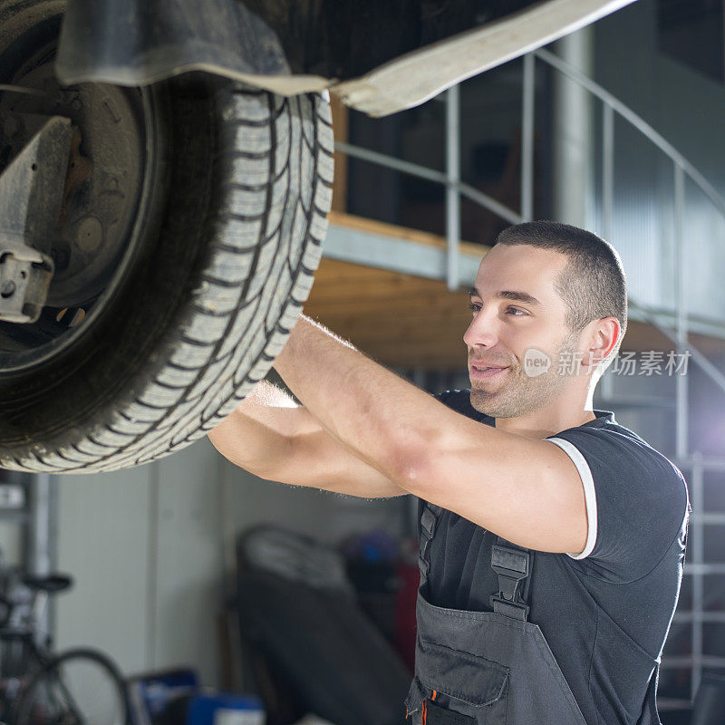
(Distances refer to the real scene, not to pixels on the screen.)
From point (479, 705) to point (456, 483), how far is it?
346mm

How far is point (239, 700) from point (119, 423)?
13.6ft

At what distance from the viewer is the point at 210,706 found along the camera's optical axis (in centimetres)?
470

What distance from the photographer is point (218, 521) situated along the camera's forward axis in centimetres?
587

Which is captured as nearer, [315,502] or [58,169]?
[58,169]

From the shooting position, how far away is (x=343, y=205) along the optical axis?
5.44m

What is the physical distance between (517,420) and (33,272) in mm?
741

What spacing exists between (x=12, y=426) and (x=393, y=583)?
5326 mm

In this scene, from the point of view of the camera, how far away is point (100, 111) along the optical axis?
98 centimetres

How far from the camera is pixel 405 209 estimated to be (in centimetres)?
649

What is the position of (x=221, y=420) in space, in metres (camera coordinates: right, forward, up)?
(-0.14, 0.98, -0.06)

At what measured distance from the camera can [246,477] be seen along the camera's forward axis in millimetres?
6059

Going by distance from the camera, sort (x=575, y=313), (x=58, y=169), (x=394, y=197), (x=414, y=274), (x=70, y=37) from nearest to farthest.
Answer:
1. (x=70, y=37)
2. (x=58, y=169)
3. (x=575, y=313)
4. (x=414, y=274)
5. (x=394, y=197)

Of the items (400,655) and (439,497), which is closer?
(439,497)

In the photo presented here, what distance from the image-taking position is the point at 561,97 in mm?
4547

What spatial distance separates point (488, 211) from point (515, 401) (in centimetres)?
485

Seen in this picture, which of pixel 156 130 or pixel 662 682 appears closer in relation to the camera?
pixel 156 130

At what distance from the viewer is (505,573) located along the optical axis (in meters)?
1.27

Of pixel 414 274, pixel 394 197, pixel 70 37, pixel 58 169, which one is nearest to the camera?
pixel 70 37

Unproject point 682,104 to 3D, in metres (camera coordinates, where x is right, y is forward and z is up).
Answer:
(1.92, 5.86, 1.54)

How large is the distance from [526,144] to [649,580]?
2.76 metres

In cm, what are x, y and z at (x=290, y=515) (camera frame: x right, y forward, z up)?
(-47, 645, -100)

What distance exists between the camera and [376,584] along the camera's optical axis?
612cm
